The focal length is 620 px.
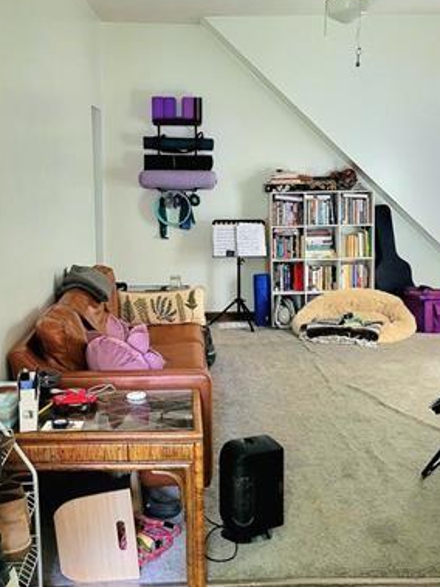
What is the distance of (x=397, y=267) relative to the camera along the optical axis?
6.10 m

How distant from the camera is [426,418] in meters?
3.70

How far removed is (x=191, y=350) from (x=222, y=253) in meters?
2.26

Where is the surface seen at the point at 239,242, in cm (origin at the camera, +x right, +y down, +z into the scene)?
(18, -48, 582)

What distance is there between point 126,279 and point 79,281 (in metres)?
2.34

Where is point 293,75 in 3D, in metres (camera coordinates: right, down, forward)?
(0.67, -2.00, 5.60)

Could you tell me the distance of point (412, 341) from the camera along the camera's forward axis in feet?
18.0

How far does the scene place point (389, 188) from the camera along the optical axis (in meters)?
5.87

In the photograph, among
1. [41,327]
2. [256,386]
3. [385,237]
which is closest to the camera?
[41,327]

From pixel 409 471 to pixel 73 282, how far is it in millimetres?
2174

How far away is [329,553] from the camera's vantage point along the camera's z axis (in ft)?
7.76

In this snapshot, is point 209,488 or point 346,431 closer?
point 209,488

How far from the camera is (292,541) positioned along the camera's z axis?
2.45 meters

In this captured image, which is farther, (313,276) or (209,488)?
(313,276)

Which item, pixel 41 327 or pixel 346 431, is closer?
pixel 41 327

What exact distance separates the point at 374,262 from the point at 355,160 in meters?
0.99

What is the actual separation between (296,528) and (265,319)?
3.59m

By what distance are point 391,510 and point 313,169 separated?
403 cm

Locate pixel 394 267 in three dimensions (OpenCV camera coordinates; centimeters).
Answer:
(171, -26, 609)

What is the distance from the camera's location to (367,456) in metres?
3.20

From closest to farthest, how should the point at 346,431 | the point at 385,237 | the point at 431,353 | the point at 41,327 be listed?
the point at 41,327
the point at 346,431
the point at 431,353
the point at 385,237

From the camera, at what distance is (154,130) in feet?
19.5

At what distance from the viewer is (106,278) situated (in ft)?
14.0
